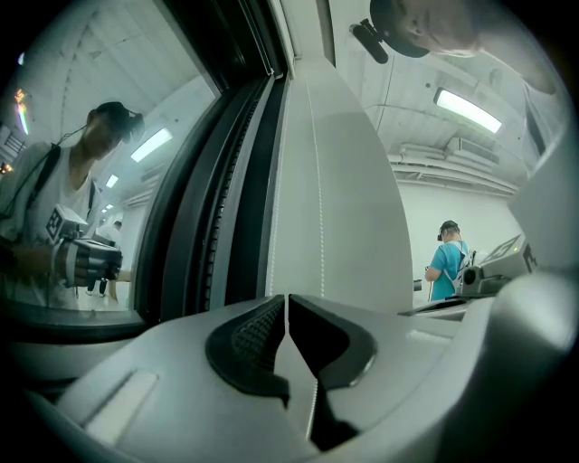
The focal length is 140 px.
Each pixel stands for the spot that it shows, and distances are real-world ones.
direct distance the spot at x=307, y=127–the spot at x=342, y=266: 32.7 centimeters
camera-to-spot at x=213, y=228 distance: 15.9 centimeters
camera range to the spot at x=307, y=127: 29.0 centimeters
